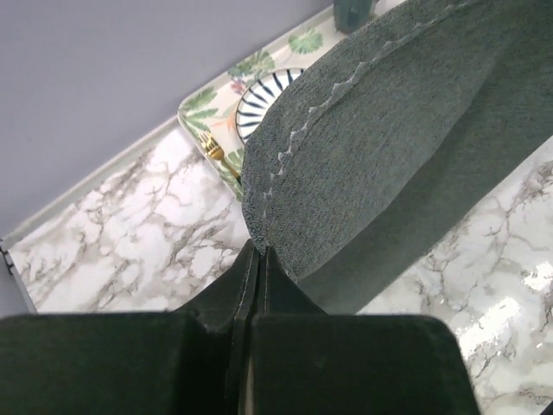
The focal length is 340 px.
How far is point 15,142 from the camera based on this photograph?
505 millimetres

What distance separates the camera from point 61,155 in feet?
1.875

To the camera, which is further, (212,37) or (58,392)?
(212,37)

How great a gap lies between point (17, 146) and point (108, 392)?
0.627 m

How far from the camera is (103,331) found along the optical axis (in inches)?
1.29

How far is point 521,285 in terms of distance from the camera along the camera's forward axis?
0.484 meters

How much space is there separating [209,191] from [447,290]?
1.341 feet

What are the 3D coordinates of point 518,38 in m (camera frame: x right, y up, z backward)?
(0.170, 0.123, -0.238)

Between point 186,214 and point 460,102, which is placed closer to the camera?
point 460,102

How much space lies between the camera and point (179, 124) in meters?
0.648

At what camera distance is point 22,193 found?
57.7cm

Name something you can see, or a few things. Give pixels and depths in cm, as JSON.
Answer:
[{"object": "gold fork", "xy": [212, 149], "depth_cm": 61.4}]

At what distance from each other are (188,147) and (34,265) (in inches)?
13.17

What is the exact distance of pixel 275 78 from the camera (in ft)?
2.092

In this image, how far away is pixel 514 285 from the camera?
0.485 metres

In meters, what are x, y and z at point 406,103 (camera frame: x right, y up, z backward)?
(0.084, 0.071, -0.222)

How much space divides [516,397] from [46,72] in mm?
766

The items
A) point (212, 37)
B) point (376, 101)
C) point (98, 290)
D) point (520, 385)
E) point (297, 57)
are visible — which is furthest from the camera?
point (297, 57)
